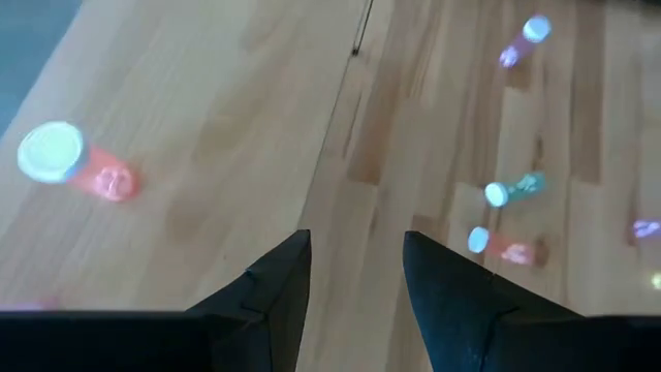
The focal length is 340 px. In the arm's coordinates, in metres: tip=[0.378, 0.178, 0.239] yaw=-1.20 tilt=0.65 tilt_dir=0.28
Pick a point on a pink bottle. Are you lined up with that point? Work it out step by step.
Pink bottle: at (488, 242)
Going straight down, the gripper lands at: (328, 278)
Gap right in the picture ≈ 0.179 m
Gap up in the picture ≈ 0.038 m
Picture right, in the arm's axes = (cos(yaw), sin(yaw)) = (cos(-1.20), sin(-1.20)) = (0.362, -0.932)
Picture up, in the arm's axes = (-sin(yaw), cos(yaw)) = (0.932, 0.362)
Move = gap right × picture right + gap up × picture up = 0.179 × (0.362, -0.932) + 0.038 × (0.932, 0.362) = (0.100, -0.153) m
Target = tip + move = (0.378, 0.178) + (0.100, -0.153) = (0.478, 0.025) m
Distance to move = √(0.100² + (-0.153)²) = 0.183 m
Lined up (within 0.02 m)? 0.183 ≥ 0.02, so no
